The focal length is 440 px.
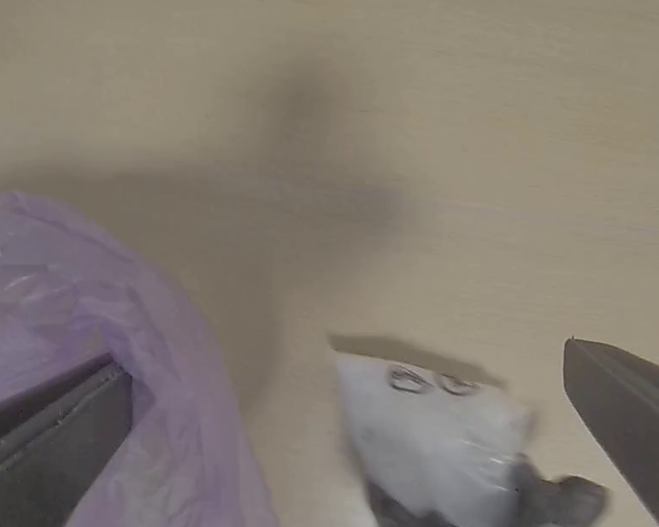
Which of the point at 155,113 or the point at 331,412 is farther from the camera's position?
the point at 155,113

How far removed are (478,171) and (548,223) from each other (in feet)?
0.198

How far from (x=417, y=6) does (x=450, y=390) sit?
11.21 inches

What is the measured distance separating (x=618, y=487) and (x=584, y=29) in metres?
0.346

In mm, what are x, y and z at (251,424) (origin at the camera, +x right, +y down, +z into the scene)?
(-48, 102, 281)

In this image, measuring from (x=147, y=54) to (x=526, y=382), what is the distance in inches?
14.64

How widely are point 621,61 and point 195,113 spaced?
35.0cm

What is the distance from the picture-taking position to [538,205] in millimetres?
285

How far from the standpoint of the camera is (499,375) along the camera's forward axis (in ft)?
0.895

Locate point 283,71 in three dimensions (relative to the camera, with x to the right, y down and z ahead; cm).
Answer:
(-3.6, -14.3, 31.2)

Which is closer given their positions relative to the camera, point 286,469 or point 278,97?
point 286,469

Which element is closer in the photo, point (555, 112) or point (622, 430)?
point (622, 430)

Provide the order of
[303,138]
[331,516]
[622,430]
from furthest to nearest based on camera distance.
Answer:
[303,138] → [331,516] → [622,430]

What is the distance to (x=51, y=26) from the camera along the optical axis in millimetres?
336

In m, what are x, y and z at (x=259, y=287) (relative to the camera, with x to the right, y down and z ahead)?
(-0.045, 0.016, 0.292)

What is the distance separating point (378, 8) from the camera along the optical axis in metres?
0.315

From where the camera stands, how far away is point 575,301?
0.275m

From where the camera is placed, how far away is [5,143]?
319mm

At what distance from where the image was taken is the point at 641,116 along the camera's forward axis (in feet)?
0.943

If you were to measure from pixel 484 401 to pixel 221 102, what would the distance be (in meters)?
0.265

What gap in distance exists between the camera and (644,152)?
284 mm

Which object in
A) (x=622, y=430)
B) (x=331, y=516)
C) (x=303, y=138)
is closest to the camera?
(x=622, y=430)

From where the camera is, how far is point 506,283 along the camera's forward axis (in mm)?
280
